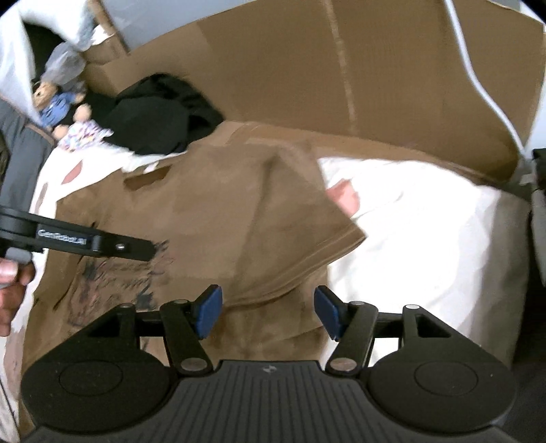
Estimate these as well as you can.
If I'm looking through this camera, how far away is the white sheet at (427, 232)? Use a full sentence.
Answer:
From the lens, the white sheet at (427, 232) is about 207mm away.
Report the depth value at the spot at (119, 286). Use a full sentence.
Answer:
In camera coordinates, the spot at (119, 286) has a depth of 290mm.
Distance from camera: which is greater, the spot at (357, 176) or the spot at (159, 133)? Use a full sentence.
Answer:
As for the spot at (357, 176) and the spot at (159, 133), the farther away is the spot at (159, 133).
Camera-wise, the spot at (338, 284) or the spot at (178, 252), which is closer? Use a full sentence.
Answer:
The spot at (338, 284) and the spot at (178, 252) differ in depth, and the closer of them is the spot at (338, 284).
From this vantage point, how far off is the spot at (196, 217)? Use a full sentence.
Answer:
As far as I can tell, the spot at (196, 217) is 306mm from the camera.
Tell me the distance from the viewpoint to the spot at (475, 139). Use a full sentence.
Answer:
In camera coordinates, the spot at (475, 139) has a depth of 211mm.
